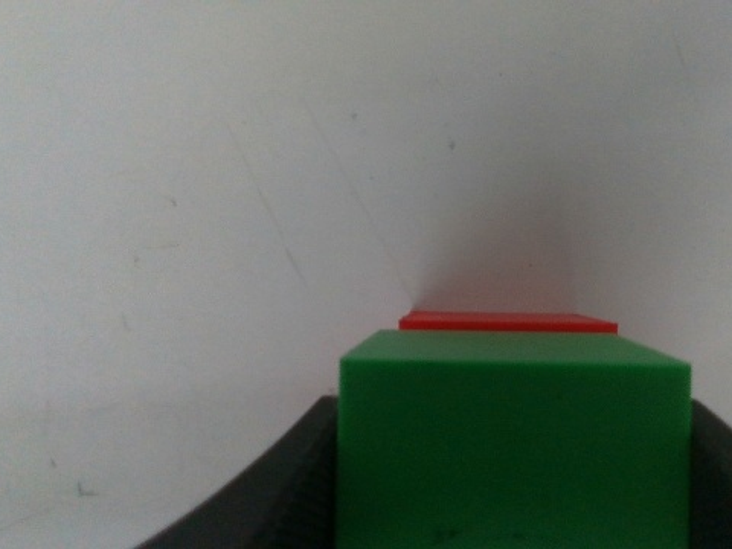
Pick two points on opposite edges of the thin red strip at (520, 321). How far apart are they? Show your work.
Actual span ≈ 6.1 cm
Endpoints: (400, 319), (616, 324)
Apparent span = sqrt((616 - 400)^2 + (324 - 319)^2) = 216 px
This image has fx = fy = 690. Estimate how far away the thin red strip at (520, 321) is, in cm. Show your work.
Distance from the camera = focal length * actual span / apparent span = 690 * 6.1 / 216 = 19.5 cm
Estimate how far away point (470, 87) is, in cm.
19.6
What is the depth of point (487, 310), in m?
0.200
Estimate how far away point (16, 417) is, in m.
0.195
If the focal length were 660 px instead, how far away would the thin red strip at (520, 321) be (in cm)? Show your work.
Distance from the camera = focal length * actual span / apparent span = 660 * 6.1 / 216 = 18.6 cm
